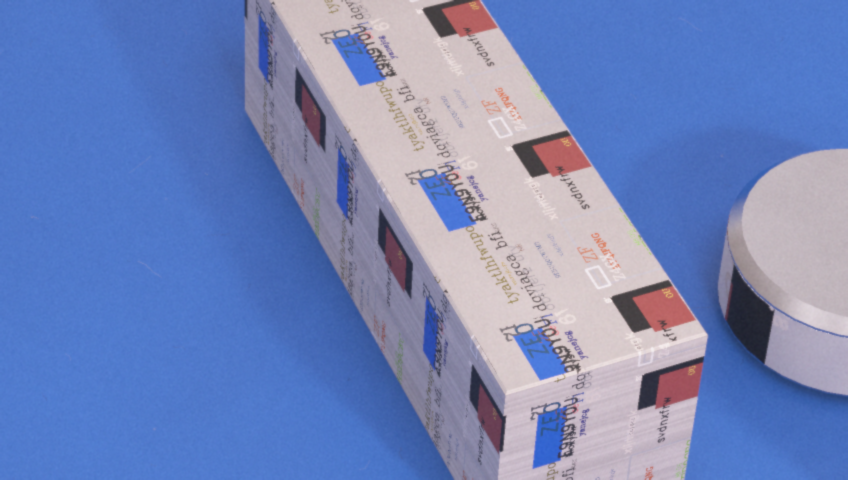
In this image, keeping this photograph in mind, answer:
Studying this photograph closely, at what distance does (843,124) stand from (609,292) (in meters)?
0.190

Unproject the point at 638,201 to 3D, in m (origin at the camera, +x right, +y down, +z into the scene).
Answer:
(0.072, -0.013, 0.946)

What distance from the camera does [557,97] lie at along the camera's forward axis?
3.219ft

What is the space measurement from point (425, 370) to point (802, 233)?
0.130m

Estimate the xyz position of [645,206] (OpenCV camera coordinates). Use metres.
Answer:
(0.074, -0.011, 0.944)

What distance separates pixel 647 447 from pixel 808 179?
0.397 feet

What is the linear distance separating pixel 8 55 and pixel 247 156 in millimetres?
98

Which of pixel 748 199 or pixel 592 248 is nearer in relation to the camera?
pixel 592 248

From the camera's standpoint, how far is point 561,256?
2.720ft

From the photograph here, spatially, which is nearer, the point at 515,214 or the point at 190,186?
the point at 515,214

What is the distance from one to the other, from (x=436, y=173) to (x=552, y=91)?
0.141 metres

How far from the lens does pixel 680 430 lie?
2.745ft

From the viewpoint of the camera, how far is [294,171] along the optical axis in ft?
3.055

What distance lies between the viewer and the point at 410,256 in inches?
33.02

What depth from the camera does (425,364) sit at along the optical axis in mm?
852

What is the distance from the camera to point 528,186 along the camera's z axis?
850 millimetres

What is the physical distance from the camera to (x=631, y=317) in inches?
32.00

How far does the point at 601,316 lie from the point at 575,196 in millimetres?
50

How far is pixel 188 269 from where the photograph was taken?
91.4 centimetres

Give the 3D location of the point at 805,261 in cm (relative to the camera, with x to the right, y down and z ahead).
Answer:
(11.9, 0.7, 87.9)
